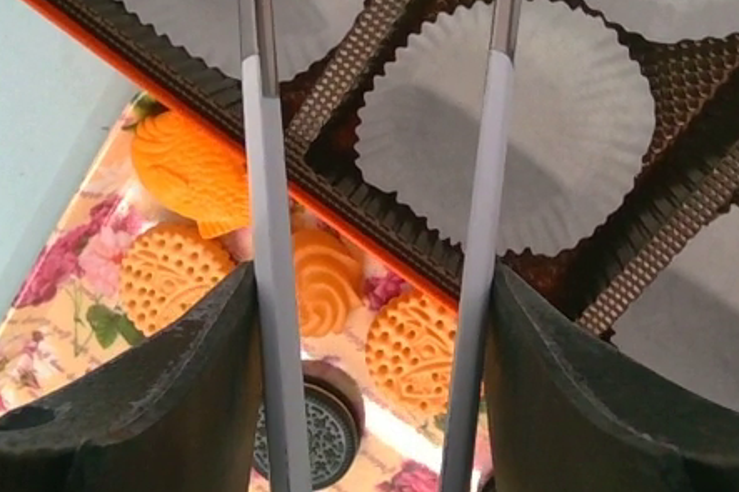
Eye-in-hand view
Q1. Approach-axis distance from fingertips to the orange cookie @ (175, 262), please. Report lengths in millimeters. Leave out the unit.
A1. 68

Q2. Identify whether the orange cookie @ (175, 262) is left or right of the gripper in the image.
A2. left

